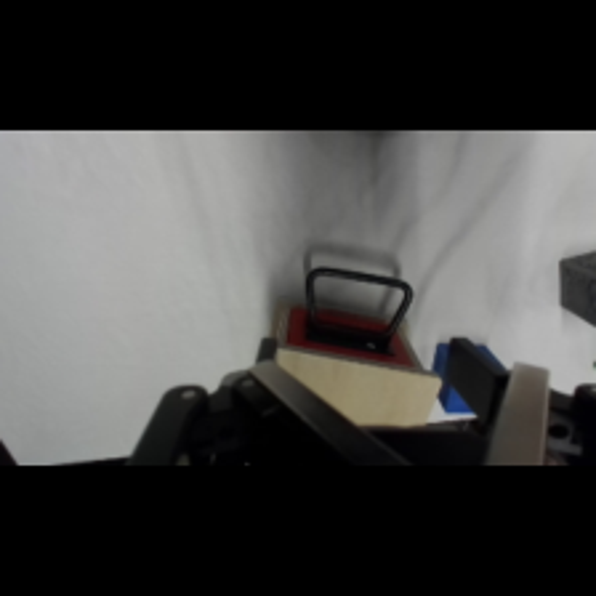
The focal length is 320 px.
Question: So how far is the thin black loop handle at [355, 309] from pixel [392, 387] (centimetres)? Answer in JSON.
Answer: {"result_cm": 11.4}

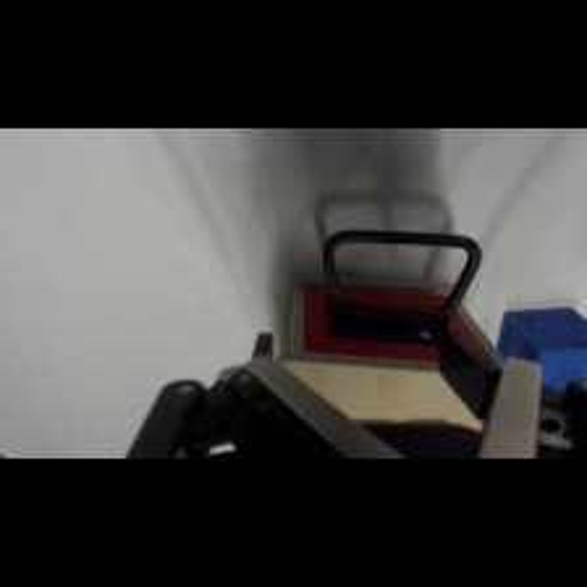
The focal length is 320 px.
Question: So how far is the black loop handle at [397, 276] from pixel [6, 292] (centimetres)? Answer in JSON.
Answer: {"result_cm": 35.9}

